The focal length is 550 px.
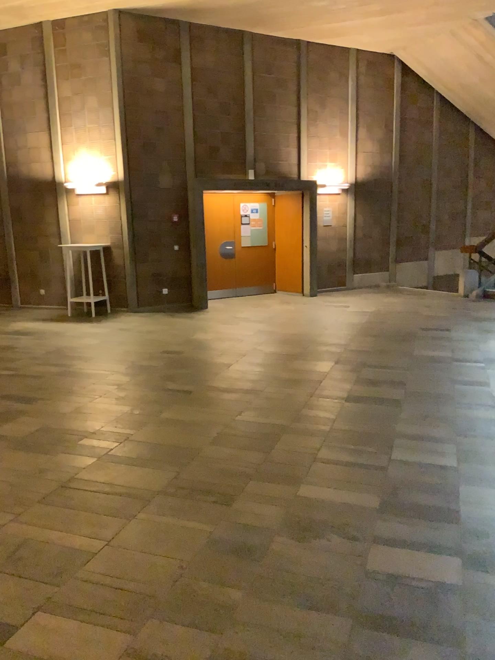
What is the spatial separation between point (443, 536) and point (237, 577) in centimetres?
103

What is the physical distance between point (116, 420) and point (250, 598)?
2287 mm

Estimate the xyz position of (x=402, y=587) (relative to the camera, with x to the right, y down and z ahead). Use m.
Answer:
(0.65, 1.10, 2.28)

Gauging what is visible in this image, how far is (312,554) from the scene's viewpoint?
2.52 meters

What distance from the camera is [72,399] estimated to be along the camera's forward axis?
474cm

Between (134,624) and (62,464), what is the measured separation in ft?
5.26

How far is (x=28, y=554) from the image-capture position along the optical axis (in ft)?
8.41

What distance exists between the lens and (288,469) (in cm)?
339

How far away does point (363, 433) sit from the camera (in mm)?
3922

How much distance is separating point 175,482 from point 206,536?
0.61 metres

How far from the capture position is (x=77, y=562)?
2.49 m

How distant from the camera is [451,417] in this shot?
13.7ft

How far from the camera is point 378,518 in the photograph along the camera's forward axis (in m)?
2.82

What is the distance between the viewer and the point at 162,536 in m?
2.69

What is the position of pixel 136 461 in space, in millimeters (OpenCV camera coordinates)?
(-705, 892, 3529)

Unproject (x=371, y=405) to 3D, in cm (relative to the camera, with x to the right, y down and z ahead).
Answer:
(102, 67, 450)

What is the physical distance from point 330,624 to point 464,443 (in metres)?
2.00
